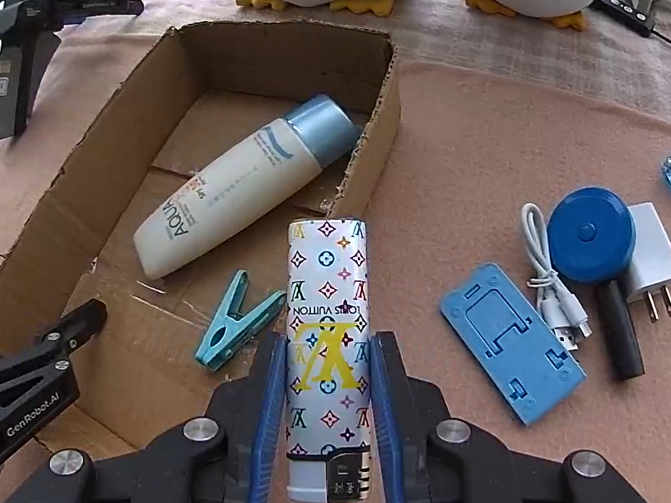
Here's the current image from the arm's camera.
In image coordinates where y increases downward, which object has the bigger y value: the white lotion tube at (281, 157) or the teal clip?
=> the teal clip
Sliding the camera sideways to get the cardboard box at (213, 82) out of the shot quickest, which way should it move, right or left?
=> right
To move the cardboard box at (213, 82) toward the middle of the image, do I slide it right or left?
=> right
